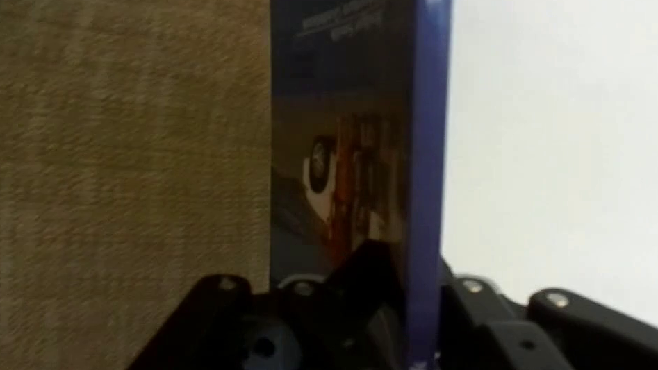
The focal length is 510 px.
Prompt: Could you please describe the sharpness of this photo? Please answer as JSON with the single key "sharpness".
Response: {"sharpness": "blurry"}

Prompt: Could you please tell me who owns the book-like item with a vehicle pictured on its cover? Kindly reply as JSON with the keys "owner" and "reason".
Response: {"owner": null, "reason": "The photo can't show who owns the item."}

Prompt: The book at (428,130) — depth? (Unit: m) Format: JSON
Response: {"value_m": 0.116}

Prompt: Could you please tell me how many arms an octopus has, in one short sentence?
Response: An octopus has eight arms.

Prompt: What distance separates the spot at pixel (222,131) from the camera? (Unit: m) Format: JSON
Response: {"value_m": 0.299}

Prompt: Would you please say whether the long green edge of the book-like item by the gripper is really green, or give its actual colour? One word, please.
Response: Blue

Prompt: Looking at this photo, what's the depth of the spot at pixel (597,334)? (Unit: m) Format: JSON
Response: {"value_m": 0.111}

